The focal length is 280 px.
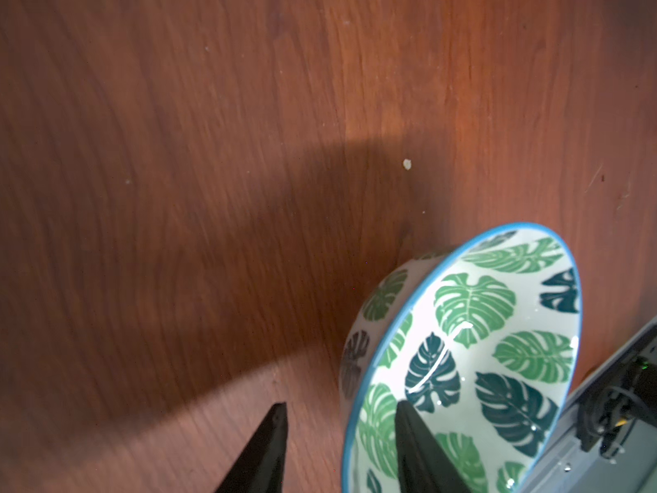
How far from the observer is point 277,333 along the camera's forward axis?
4.48 inches

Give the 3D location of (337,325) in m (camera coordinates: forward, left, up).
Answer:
(0.126, -0.005, -0.034)

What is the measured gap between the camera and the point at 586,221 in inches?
8.28

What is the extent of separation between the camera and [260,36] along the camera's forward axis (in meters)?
0.094

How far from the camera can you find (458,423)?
5.19 inches

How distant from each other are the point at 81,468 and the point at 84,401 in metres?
0.023

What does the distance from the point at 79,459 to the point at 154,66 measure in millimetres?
117

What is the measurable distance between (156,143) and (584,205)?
0.277 m

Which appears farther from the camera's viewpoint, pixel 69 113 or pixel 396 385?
pixel 396 385

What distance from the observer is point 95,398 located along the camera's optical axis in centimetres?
9.1

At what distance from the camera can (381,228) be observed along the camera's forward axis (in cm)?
12.7

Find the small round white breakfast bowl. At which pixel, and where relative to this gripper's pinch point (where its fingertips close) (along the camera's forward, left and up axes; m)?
(488, 325), offset (0.042, -0.076, 0.015)

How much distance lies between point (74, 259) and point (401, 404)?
4.18 inches

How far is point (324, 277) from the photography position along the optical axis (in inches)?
4.67

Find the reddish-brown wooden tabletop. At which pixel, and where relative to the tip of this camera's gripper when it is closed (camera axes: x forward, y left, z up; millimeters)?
(168,171), offset (-4, 55, 75)

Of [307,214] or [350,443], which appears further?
[307,214]

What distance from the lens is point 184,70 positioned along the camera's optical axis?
87 millimetres

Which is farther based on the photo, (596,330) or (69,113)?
(596,330)

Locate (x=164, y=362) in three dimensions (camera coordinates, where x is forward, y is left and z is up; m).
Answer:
(0.098, 0.056, -0.038)
